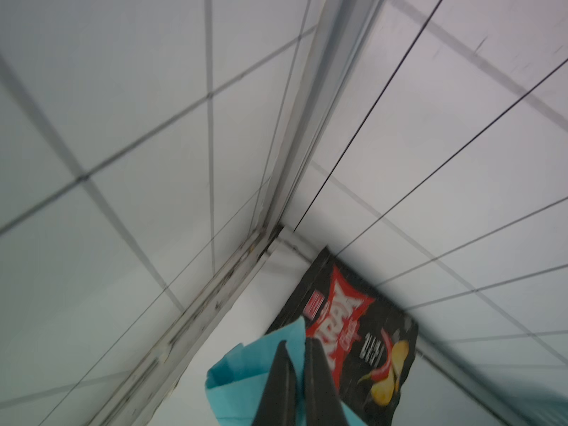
Q1. How much distance separates the camera from the surface at (454, 26)?
[1] 29.0 centimetres
[2] 15.6 centimetres
A1. 2

Q2. How much distance separates the camera from the surface at (109, 313)?
[1] 58.5 centimetres
[2] 17.4 centimetres
[3] 39.0 centimetres
[4] 26.0 centimetres
A2. 2

Q3. How much distance separates the camera from the surface at (263, 286)?
[1] 65.5 centimetres
[2] 34.1 centimetres
A3. 2

Q4. How much distance separates the camera from the surface at (519, 197)?
[1] 92.7 centimetres
[2] 55.3 centimetres
[3] 33.0 centimetres
[4] 19.7 centimetres
A4. 4

Q5. How much distance separates the camera from the surface at (409, 184)?
[1] 46.4 centimetres
[2] 24.6 centimetres
A5. 2

Q6. How much distance separates the camera from the surface at (345, 358)?
[1] 31.9 centimetres
[2] 16.6 centimetres
A6. 1

Q7. Give me the depth of the surface at (541, 176).
[1] 18.0 centimetres
[2] 10.0 centimetres
A7. 1

